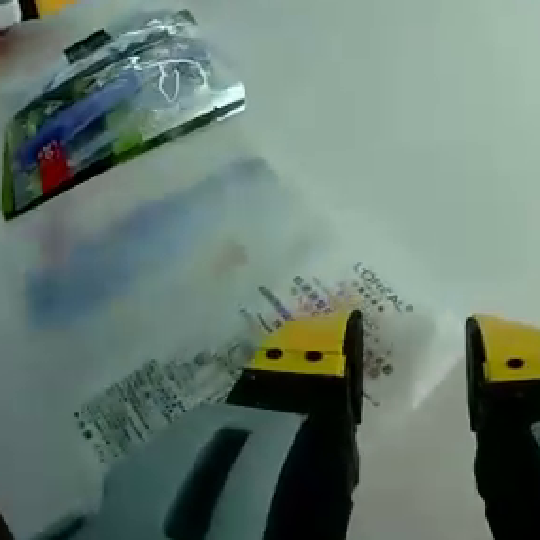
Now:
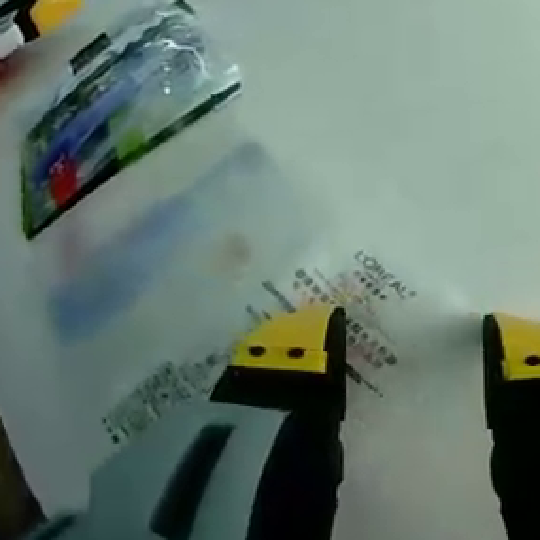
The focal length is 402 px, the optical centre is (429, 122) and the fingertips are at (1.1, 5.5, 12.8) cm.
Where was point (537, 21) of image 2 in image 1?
[520, 76]
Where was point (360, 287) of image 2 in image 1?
[359, 297]
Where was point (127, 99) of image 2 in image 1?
[127, 97]
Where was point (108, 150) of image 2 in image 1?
[103, 144]
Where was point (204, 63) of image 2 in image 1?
[207, 76]
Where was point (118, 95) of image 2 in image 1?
[118, 92]
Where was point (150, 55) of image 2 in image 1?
[152, 59]
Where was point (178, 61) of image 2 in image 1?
[181, 70]
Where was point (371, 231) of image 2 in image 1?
[367, 245]
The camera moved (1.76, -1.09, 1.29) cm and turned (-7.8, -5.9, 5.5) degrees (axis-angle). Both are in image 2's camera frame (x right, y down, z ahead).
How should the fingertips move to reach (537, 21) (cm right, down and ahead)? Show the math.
In image 1: (520, 76)
Lens distortion: too large to triangulate
Depth by eye ~ 23.4 cm
Right of the camera ~ 6.6 cm
Down from the camera ~ -6.2 cm
From the fingertips = (right, down, depth) - fingertips = (6.6, -6.2, 23.4) - (1.1, 5.5, 12.8) = (5.5, -11.7, 10.6) cm
Between the fingers? no
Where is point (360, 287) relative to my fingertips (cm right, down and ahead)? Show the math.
In image 1: (359, 297)
Lens distortion: large, but it mostly cancels out here
With the camera's turn undone = (359, 297) rotated by (7.8, 5.9, -5.5) degrees = (417, 237)
Parallax in x = 417 - 360 = 57 px
Pixels from centre = 417 - 429 = -12 px
Depth = (focal length * move right - pixels from centre * move ahead) / parallax = (402 * 1.76 - (-12) * 1.29) / 57 = (707.52 - (-15.48)) / 57 = 723 / 57 = 12.7 cm
Right of the camera ~ -2.3 cm
Down from the camera ~ 5.6 cm
From the fingertips = (right, down, depth) - fingertips = (-2.3, 5.6, 12.7) - (1.1, 5.5, 12.8) = (-3.4, 0.1, -0.1) cm
Between the fingers? maybe
